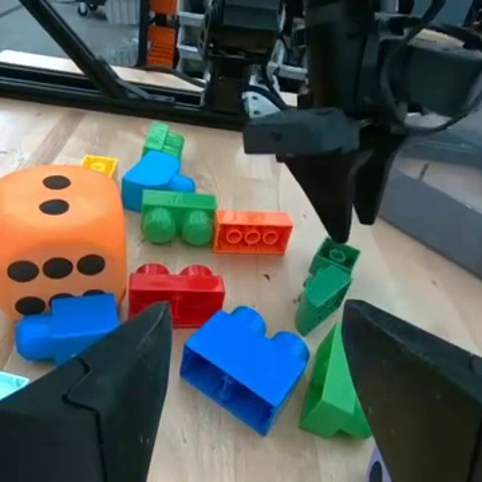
L/R of the orange block at column 55, row 218 w.r.t. gripper - Left
jaw tips to the blue block at column 243, row 367 forward along the tool axis - 11 cm
the blue block at column 243, row 367 height off gripper centerline, wrist view - Down by 10 cm
